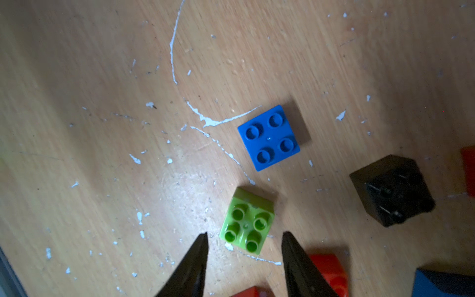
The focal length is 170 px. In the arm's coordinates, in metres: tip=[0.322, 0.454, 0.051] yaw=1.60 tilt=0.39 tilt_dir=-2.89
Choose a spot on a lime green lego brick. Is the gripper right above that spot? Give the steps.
Lime green lego brick: pixel (249, 215)
Spot straight below the gripper: (244, 222)
Offset right in the picture ≈ 0.003 m
Offset up in the picture ≈ 0.004 m
Picture right, in the arm's axes = (cos(yaw), sin(yaw)) = (cos(1.60), sin(1.60)) = (-0.029, 1.000)
Picture up, in the arm's axes = (-sin(yaw), cos(yaw)) = (-1.000, -0.029)
Move = offset right × picture right + offset up × picture up = 0.003 × (-0.029, 1.000) + 0.004 × (-1.000, -0.029) = (-0.004, 0.003) m
Target = tip + move = (0.322, 0.454) + (-0.004, 0.003) = (0.318, 0.457) m
Length of the move = √((-0.004)² + 0.003²) = 0.005 m
Lined up (within 0.02 m)? 0.005 < 0.02, so yes
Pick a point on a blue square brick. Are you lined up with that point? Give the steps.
Blue square brick: pixel (268, 136)
Spot straight below the gripper: (244, 222)
Offset right in the picture ≈ 0.015 m
Offset up in the picture ≈ 0.056 m
Picture right, in the arm's axes = (cos(yaw), sin(yaw)) = (cos(1.60), sin(1.60)) = (-0.029, 1.000)
Picture up, in the arm's axes = (-sin(yaw), cos(yaw)) = (-1.000, -0.029)
Move = offset right × picture right + offset up × picture up = 0.015 × (-0.029, 1.000) + 0.056 × (-1.000, -0.029) = (-0.056, 0.013) m
Target = tip + move = (0.322, 0.454) + (-0.056, 0.013) = (0.266, 0.467) m
Length of the move = √((-0.056)² + 0.013²) = 0.057 m
Lined up (within 0.02 m)? 0.057 ≥ 0.02, so no
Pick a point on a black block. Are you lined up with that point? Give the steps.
Black block: pixel (390, 185)
Spot straight below the gripper: (244, 222)
Offset right in the picture ≈ 0.090 m
Offset up in the picture ≈ 0.028 m
Picture right, in the arm's axes = (cos(yaw), sin(yaw)) = (cos(1.60), sin(1.60)) = (-0.029, 1.000)
Picture up, in the arm's axes = (-sin(yaw), cos(yaw)) = (-1.000, -0.029)
Move = offset right × picture right + offset up × picture up = 0.090 × (-0.029, 1.000) + 0.028 × (-1.000, -0.029) = (-0.031, 0.089) m
Target = tip + move = (0.322, 0.454) + (-0.031, 0.089) = (0.291, 0.543) m
Length of the move = √((-0.031)² + 0.089²) = 0.094 m
Lined up (within 0.02 m)? 0.094 ≥ 0.02, so no
